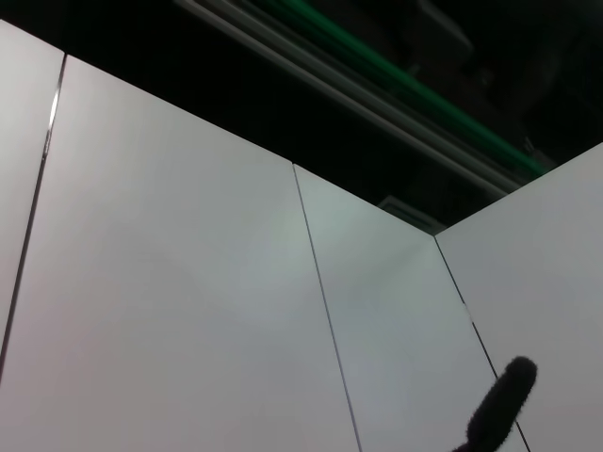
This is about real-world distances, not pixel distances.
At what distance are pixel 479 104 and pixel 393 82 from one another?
0.380 meters

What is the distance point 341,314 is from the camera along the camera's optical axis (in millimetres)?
767

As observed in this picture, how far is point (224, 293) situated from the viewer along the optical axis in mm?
652

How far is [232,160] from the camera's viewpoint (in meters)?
0.830

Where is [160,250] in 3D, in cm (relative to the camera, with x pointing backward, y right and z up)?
(-63.1, -14.8, -2.4)

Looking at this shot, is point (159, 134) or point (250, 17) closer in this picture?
point (159, 134)

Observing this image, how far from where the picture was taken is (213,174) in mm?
779

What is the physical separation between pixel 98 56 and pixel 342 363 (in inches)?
40.78

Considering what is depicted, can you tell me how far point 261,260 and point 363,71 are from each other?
0.984 metres

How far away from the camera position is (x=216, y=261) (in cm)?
67.6

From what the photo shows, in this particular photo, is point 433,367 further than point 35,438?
Yes

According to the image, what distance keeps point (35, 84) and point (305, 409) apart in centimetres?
48.3

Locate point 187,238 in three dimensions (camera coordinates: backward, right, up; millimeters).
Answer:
(-669, -126, -12)

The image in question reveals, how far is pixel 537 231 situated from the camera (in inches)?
38.32

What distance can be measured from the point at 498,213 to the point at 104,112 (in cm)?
69.6

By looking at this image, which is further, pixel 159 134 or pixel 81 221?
pixel 159 134

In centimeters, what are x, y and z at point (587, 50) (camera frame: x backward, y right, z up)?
(-172.7, 87.0, 53.3)

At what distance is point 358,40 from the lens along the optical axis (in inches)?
60.17

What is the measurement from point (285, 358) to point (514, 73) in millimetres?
1459

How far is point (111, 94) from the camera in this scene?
74.9 centimetres

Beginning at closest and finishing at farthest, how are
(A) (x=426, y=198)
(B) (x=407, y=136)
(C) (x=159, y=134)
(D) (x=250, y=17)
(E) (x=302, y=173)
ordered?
(C) (x=159, y=134) < (E) (x=302, y=173) < (D) (x=250, y=17) < (B) (x=407, y=136) < (A) (x=426, y=198)

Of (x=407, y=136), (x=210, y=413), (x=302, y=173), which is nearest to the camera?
(x=210, y=413)

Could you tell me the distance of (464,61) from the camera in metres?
1.716
